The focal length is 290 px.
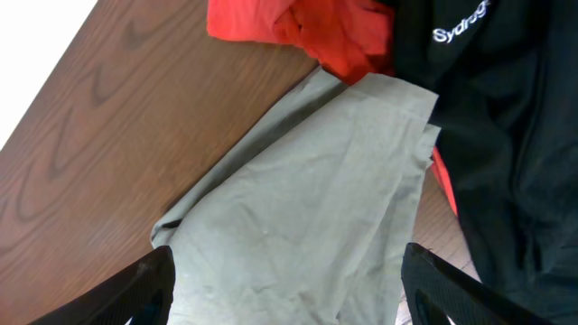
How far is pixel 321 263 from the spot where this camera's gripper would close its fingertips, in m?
0.195

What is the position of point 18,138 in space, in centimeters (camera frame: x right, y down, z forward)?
(-40.6, -3.4, 44.0)

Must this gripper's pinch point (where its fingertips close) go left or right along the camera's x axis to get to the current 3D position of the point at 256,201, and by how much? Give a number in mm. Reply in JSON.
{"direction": "left", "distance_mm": 30}

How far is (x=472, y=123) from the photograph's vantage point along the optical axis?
201 mm

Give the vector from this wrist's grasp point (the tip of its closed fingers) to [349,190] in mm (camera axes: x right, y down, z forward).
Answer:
(55, -9, 163)

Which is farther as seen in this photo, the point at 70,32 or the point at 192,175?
the point at 70,32

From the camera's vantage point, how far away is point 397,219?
0.249 meters

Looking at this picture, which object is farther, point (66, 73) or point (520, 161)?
point (66, 73)

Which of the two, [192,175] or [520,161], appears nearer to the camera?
[520,161]

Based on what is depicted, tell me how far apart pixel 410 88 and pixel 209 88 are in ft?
0.684

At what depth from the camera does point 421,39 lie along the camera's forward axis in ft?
0.697

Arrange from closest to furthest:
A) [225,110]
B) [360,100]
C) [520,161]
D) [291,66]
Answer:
[520,161], [360,100], [291,66], [225,110]

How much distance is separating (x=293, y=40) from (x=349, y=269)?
0.722 feet

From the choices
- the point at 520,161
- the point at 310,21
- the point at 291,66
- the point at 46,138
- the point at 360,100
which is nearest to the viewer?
the point at 520,161

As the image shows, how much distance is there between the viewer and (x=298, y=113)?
29.1cm

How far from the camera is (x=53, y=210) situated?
42.1cm

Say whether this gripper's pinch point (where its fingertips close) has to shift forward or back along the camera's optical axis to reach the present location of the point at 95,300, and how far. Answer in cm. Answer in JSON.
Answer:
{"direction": "back", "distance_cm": 3.4}

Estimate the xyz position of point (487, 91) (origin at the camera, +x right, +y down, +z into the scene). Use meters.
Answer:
(0.132, -0.046, 0.191)

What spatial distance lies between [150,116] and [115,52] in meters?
0.101

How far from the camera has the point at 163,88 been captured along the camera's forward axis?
348 millimetres

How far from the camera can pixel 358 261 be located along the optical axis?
0.264m

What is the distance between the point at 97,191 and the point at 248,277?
0.244m

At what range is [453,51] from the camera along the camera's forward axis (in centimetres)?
20.0

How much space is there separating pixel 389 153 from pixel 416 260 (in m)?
0.167

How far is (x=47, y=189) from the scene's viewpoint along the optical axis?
0.423m

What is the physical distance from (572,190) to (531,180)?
23mm

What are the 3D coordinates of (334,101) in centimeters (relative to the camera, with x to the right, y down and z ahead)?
(4.1, -5.1, 25.1)
